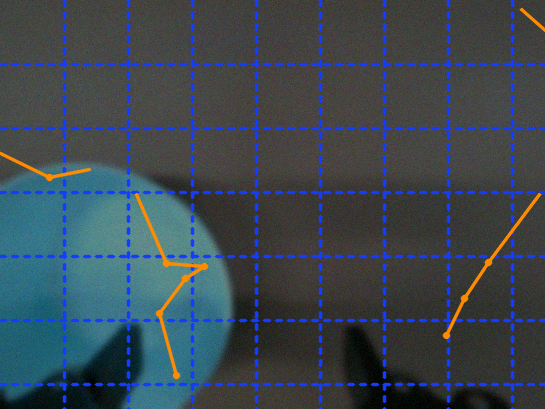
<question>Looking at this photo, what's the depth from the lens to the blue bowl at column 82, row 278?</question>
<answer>19.1 cm</answer>
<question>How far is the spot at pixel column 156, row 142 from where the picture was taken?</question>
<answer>18.5 cm</answer>
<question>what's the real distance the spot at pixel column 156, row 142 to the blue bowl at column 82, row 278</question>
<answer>8.4 cm</answer>
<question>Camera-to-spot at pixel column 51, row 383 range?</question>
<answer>10.5 cm</answer>
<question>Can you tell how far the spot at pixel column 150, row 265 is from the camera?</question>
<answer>19.0 cm</answer>
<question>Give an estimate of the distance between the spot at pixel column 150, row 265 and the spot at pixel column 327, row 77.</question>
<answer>13.5 cm</answer>
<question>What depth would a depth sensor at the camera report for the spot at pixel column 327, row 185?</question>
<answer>18.9 cm</answer>
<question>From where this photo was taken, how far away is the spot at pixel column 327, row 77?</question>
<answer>18.2 cm</answer>
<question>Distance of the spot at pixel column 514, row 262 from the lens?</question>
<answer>19.6 cm</answer>
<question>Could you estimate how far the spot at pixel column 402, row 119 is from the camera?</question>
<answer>18.5 cm</answer>
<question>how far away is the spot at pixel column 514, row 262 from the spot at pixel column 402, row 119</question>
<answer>10.1 cm</answer>
